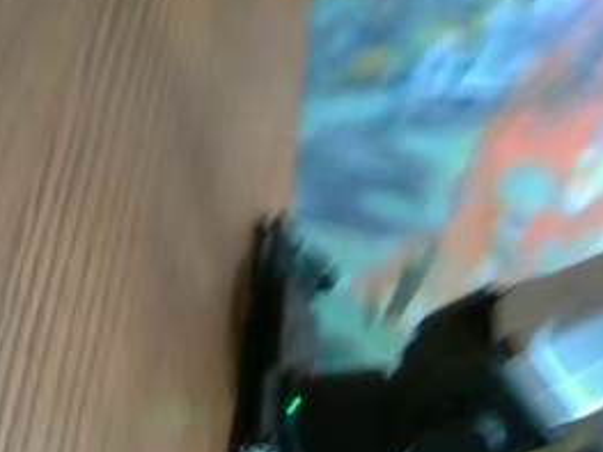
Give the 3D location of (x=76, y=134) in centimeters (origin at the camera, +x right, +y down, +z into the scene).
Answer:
(-9.8, -4.0, 31.9)

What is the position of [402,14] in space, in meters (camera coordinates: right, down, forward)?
(0.115, -0.244, 0.885)

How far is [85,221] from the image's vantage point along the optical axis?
1.027ft

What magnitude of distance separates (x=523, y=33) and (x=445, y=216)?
25.2 cm

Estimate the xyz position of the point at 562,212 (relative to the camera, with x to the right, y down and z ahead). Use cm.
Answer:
(33.5, -1.7, 99.2)

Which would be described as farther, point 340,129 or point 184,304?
point 340,129

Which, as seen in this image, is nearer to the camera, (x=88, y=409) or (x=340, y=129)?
(x=88, y=409)

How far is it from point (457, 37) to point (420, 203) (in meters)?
0.22

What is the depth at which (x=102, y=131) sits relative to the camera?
0.34 meters

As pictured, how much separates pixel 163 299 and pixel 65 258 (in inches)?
3.10

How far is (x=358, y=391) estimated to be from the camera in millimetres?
394

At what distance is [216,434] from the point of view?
391 millimetres

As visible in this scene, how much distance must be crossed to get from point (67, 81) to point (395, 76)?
654mm

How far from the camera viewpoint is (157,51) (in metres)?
0.41

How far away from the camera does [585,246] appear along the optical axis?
39.87 inches

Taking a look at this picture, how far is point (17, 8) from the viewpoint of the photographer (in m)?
0.29

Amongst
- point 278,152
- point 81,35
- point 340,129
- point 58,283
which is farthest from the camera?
point 340,129

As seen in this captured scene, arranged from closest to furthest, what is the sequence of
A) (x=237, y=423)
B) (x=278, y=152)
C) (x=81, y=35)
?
1. (x=81, y=35)
2. (x=237, y=423)
3. (x=278, y=152)

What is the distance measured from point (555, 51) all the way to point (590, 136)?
0.12 metres

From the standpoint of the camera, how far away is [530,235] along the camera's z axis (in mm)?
1013

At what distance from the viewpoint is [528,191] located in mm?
985

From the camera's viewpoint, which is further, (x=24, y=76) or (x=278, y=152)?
(x=278, y=152)

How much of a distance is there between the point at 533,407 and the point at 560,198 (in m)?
0.67
